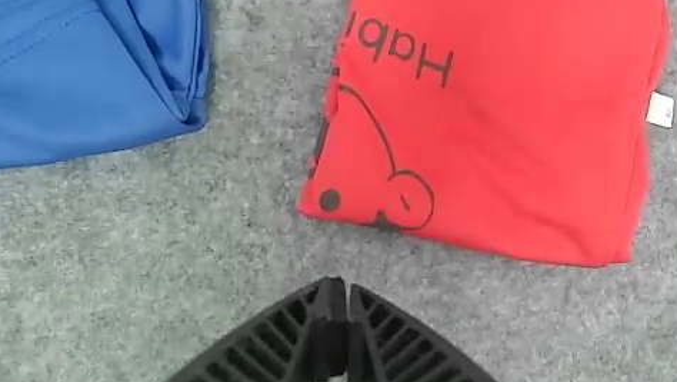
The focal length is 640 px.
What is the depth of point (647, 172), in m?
0.294
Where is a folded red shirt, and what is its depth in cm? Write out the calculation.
Location: (499, 63)
Edge pixels: (347, 25), (651, 101)
Span in pixels = √((651 - 347)² + (101 - 25)²) = 313 px
Real span ≈ 14.3 cm
Depth = focal length · real span / span in pixels = 640 · 14.3 / 313 = 29.2 cm
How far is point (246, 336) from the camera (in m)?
0.113
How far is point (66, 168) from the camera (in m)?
0.269
